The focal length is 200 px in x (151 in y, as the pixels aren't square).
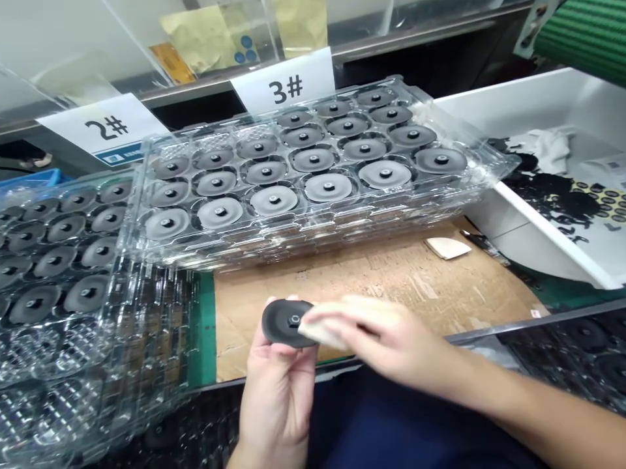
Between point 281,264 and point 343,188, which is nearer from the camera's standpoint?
point 343,188

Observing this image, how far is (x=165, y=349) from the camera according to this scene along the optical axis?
276 millimetres

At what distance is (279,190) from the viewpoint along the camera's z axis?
0.27 metres

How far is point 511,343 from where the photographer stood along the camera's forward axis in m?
0.49

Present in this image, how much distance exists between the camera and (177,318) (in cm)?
30.9

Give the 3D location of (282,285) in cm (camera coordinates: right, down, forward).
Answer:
(-5.6, 12.1, 36.4)

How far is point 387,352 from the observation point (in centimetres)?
14.2

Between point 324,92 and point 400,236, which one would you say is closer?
point 400,236

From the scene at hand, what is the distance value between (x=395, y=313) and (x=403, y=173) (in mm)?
217

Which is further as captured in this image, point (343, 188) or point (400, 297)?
point (400, 297)

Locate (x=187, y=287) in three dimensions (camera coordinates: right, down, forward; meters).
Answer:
(-0.226, 0.127, 0.363)

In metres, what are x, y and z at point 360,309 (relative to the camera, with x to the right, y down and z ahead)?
(0.037, 0.078, 0.159)

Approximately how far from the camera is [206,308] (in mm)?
360

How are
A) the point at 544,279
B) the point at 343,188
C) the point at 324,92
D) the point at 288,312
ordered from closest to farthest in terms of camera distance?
the point at 288,312 < the point at 343,188 < the point at 544,279 < the point at 324,92

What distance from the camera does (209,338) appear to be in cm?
33.9

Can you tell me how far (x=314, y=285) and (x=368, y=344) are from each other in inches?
8.31

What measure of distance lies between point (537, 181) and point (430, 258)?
0.967ft

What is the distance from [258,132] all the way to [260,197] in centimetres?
21.6

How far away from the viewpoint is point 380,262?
36.1cm

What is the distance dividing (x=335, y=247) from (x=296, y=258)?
0.08m

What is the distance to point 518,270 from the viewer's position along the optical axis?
32.2 cm

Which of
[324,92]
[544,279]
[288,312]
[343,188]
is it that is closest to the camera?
[288,312]

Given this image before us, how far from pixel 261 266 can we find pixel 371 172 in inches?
11.16
